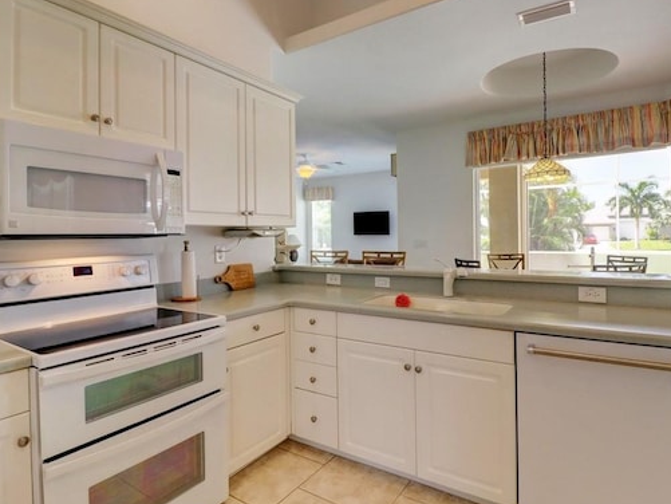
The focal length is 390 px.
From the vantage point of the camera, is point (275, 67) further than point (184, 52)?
Yes

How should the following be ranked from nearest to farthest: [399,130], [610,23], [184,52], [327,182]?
[184,52] → [610,23] → [399,130] → [327,182]

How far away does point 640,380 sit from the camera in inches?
54.6

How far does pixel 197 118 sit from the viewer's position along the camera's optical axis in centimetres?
211

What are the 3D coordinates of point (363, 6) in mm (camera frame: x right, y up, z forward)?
(211, 1835, 2903)

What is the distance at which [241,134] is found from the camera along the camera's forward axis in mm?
2352

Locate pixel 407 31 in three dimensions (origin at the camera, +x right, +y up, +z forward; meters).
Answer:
(0.51, 1.54, 2.71)

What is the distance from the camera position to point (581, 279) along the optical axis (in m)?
1.98

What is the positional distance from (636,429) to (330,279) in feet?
6.21

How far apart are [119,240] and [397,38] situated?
2270 mm

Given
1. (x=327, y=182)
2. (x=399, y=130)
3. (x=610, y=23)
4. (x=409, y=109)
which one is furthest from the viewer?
(x=327, y=182)

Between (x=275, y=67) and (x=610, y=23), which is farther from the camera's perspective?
(x=275, y=67)

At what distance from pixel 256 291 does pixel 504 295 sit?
153 centimetres

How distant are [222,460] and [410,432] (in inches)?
34.3

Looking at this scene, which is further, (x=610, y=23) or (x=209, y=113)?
(x=610, y=23)

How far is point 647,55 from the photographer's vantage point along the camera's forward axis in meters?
3.14

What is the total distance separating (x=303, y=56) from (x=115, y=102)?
1742mm

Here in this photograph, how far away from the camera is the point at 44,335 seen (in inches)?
58.9

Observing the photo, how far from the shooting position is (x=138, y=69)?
186 cm

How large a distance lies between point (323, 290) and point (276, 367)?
64 cm

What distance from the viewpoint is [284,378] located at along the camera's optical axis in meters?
2.26

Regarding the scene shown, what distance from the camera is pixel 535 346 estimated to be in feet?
5.11

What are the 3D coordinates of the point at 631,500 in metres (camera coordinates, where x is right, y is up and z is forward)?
(1.07, -0.90, 1.43)
